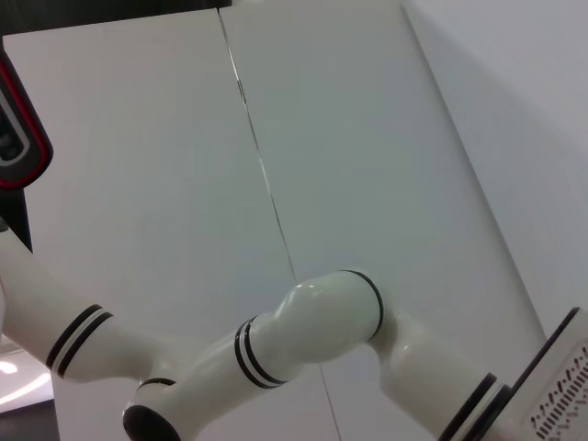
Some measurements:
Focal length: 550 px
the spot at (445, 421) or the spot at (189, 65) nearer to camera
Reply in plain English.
The spot at (445, 421) is closer.
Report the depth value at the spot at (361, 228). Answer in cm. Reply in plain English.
Depth: 94.6 cm.
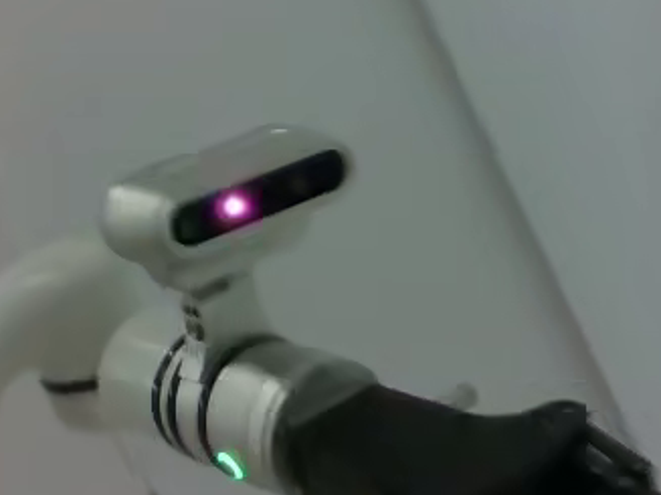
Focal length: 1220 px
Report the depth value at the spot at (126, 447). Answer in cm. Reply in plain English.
Depth: 88.5 cm.
